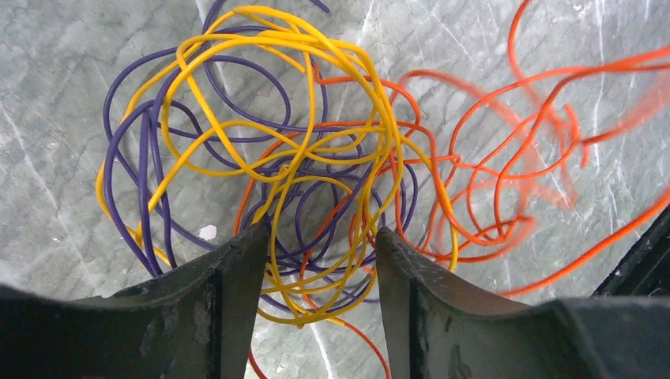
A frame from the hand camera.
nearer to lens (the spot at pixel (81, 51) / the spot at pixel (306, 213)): The spot at pixel (81, 51)
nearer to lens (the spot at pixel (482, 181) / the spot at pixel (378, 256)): The spot at pixel (378, 256)
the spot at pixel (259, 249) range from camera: 13.3cm
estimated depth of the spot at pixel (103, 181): 12.8cm
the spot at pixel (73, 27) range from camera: 12.1cm
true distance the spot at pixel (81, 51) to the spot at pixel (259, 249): 9.7cm
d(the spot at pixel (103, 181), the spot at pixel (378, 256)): 10.9cm
